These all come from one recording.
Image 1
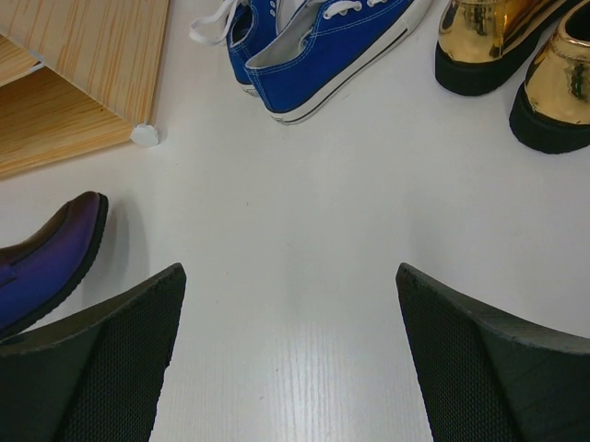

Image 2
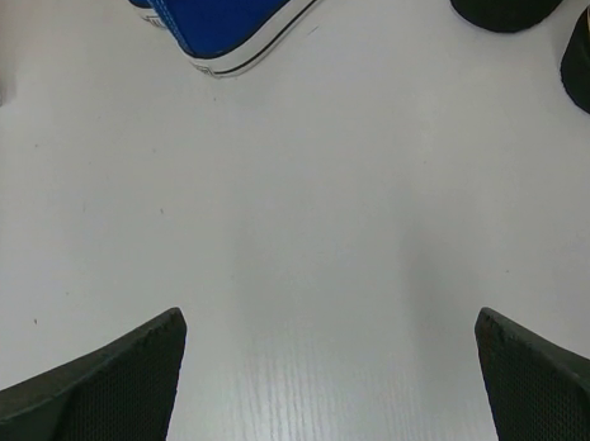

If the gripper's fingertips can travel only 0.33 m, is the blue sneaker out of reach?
no
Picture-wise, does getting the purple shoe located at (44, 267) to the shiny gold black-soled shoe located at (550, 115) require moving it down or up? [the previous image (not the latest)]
up
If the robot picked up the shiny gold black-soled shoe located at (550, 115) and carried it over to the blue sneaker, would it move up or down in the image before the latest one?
up
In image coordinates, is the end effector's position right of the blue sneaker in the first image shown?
no
